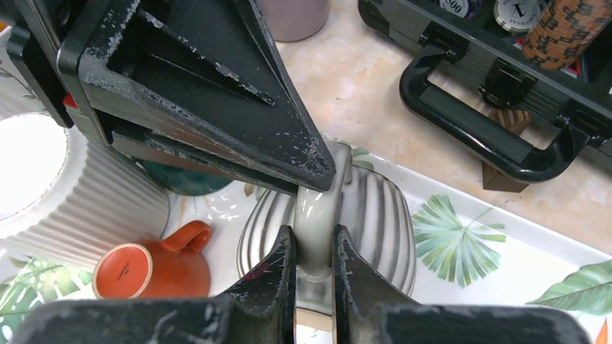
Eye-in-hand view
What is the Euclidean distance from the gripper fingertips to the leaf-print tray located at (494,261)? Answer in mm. Close to 162 mm.
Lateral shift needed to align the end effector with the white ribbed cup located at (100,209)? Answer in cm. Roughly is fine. My estimate is 14 cm left.
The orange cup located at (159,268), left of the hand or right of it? Left, judging by the image.
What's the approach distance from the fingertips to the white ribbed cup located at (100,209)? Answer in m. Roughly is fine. About 0.04 m along the axis.
